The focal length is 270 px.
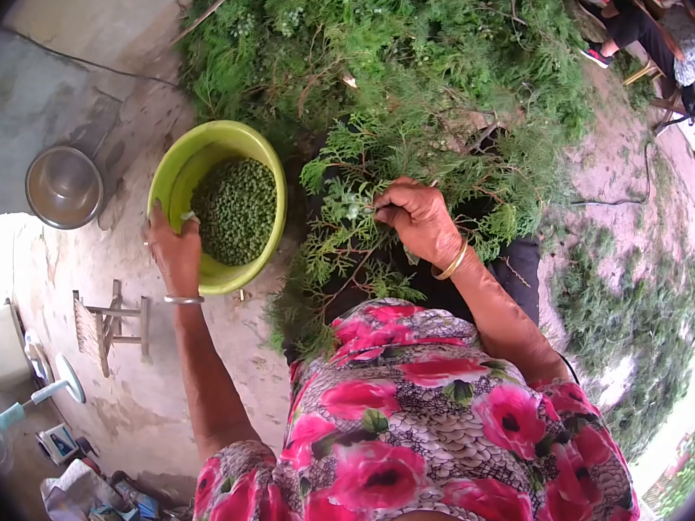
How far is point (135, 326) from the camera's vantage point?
891 mm

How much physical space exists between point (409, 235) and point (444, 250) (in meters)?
0.042

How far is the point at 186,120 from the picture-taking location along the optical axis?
79.3 cm

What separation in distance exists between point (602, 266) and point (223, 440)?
1191 millimetres

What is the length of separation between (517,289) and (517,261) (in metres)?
0.039

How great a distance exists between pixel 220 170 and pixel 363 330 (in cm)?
72.0

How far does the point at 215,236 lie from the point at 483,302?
2.498 feet

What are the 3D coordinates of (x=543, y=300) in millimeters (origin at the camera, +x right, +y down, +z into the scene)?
(639, 139, 723)

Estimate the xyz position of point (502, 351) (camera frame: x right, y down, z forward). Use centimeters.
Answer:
(18.2, 10.9, 27.2)

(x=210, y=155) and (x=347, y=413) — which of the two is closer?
(x=347, y=413)

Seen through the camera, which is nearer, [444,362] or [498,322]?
[444,362]

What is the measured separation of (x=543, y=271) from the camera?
0.725 metres

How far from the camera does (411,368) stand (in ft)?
0.772

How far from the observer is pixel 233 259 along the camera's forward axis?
0.790 metres

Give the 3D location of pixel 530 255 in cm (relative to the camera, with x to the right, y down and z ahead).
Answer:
(25.7, -0.5, 32.4)

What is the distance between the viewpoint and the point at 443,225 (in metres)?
0.281

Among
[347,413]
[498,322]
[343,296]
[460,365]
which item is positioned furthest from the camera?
[343,296]

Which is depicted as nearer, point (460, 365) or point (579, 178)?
point (460, 365)

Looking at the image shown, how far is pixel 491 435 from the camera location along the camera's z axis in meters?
0.150

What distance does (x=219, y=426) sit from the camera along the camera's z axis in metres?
0.256

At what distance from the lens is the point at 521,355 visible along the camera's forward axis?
25.6 centimetres

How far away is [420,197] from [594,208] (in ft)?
2.971

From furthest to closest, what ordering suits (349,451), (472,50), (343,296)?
1. (472,50)
2. (343,296)
3. (349,451)
